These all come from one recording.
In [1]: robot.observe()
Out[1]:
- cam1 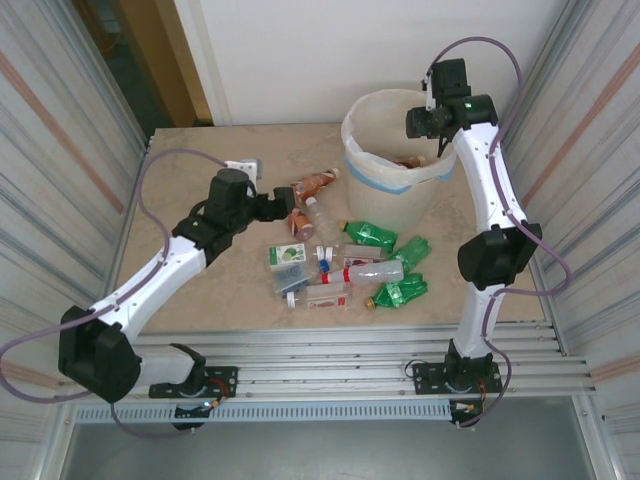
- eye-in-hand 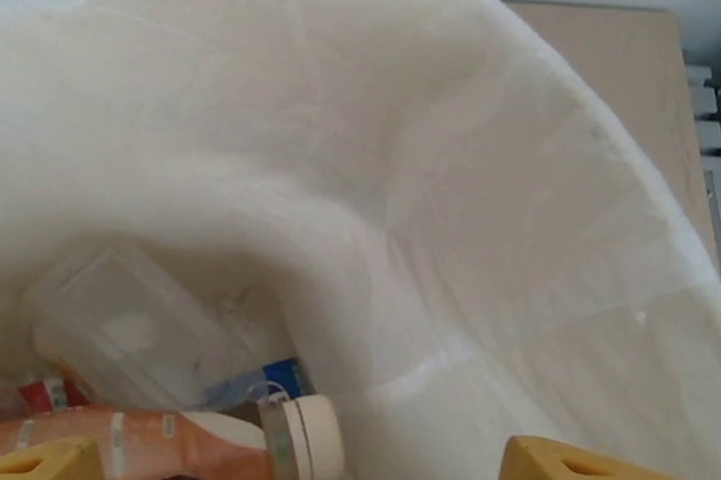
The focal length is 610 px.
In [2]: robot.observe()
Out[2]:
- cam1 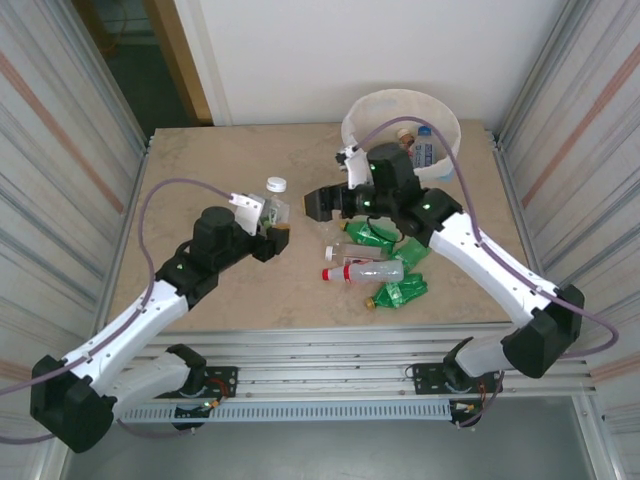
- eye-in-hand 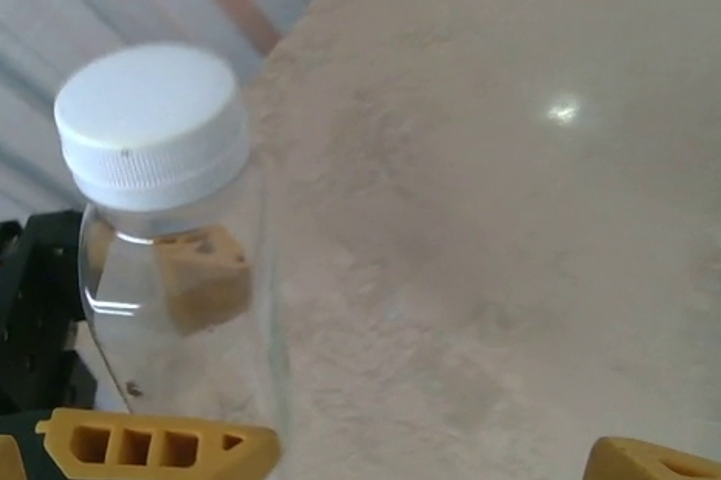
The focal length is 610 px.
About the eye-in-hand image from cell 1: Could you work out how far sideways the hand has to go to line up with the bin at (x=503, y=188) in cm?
Close to 4.1 centimetres right.
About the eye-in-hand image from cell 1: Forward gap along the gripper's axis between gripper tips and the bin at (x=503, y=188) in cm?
Approx. 4.8 centimetres.
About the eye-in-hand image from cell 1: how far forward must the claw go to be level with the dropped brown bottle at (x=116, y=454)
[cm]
5.4 centimetres.
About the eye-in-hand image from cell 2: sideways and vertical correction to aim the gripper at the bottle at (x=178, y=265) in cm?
Adjust 3.1 centimetres left and 0.1 centimetres up.
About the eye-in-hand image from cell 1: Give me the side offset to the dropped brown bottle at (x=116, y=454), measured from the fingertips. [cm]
5.1 centimetres left, approximately.
